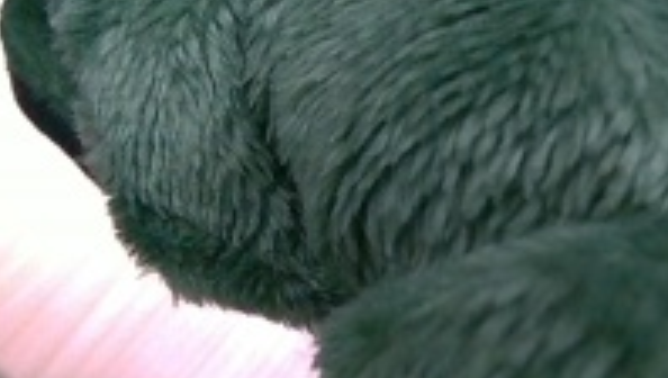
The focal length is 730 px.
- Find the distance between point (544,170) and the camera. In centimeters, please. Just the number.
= 6.6
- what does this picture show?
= a close-up of something furry and dark green, probably a plush toy, against a bright white and pinkish background.
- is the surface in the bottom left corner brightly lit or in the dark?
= brightly lit
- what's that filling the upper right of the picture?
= dark green fur, likely part of a plush toy
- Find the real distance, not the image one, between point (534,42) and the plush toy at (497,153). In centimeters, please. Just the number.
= 1.1
